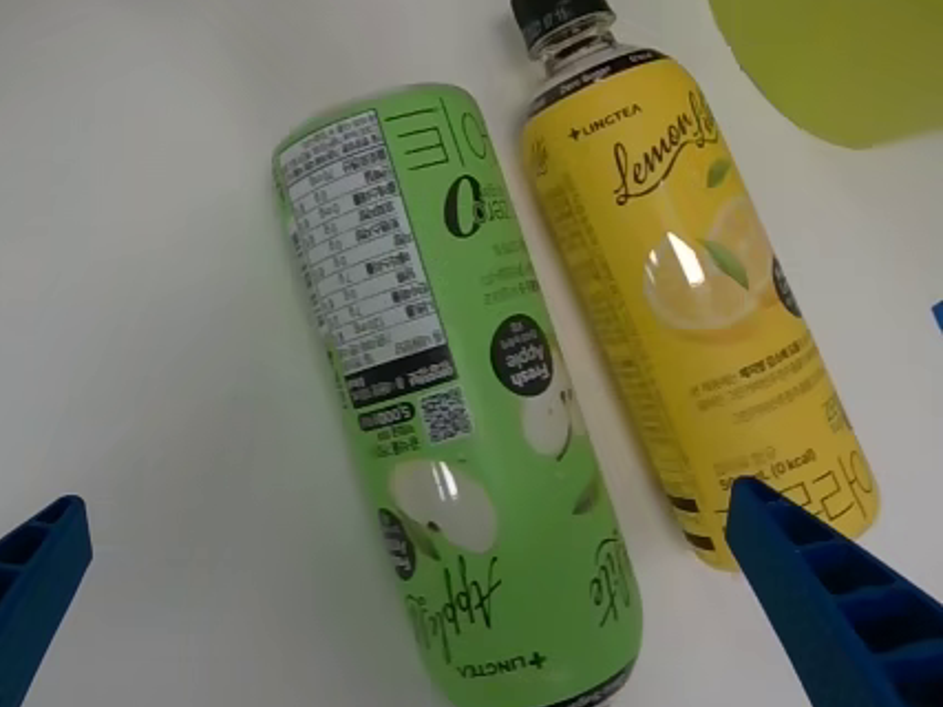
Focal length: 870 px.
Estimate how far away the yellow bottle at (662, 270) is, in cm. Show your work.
Actual size ≈ 6.4 cm
Edge pixels: (580, 307), (762, 227)
Size in pixels = √((762 - 580)² + (307 - 227)²) = 199 px
Depth = focal length · actual size / size in pixels = 870 · 6.4 / 199 = 28.0 cm
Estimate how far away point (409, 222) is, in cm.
22.1
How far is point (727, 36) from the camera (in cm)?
38.3
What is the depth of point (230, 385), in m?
0.252
